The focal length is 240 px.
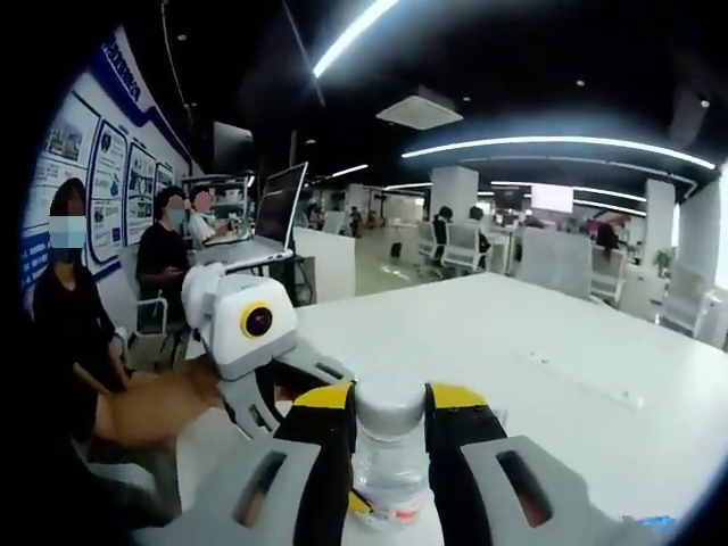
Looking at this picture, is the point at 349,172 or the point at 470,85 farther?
the point at 349,172

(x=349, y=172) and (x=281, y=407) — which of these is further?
(x=349, y=172)

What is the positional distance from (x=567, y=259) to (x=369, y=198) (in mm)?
4529

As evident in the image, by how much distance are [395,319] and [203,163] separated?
212.15 inches

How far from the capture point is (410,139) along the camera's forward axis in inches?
163.25

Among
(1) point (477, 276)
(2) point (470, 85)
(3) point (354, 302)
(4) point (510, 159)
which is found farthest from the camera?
(4) point (510, 159)

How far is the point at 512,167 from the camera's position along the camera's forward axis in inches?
160.63

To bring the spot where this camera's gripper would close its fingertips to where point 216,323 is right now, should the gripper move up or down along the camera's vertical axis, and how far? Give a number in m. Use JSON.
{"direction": "up", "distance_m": 0.025}

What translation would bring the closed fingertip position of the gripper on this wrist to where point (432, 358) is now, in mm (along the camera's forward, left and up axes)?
(300, -78, -97)

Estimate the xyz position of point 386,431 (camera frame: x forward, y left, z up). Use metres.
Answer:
(0.101, -0.001, -0.076)

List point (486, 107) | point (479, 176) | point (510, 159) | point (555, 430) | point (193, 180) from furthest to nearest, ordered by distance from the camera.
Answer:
point (479, 176) → point (510, 159) → point (193, 180) → point (486, 107) → point (555, 430)

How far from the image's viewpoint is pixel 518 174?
4.022 m

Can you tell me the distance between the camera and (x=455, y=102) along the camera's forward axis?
2.604 metres

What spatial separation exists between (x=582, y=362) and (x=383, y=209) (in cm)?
505.5

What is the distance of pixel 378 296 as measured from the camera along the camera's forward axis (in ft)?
2.474

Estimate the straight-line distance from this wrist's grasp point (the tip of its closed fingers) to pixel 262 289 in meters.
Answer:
0.109

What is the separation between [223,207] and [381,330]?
14.756 ft

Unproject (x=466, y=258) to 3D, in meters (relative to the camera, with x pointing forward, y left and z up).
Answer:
(2.729, -0.966, 0.218)

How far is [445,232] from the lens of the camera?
3.032 meters

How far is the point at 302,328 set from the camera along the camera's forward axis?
0.513m

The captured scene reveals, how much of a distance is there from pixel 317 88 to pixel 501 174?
496.2cm

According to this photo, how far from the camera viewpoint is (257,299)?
0.146 metres

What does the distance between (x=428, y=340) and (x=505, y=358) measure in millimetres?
170

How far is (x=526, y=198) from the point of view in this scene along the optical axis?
2.996 metres

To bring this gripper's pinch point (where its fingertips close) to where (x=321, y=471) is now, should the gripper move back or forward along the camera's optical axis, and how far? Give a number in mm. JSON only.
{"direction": "back", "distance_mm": 79}

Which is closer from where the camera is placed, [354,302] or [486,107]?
[354,302]

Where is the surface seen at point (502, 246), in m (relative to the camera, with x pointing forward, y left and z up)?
(3.301, -1.758, 0.465)
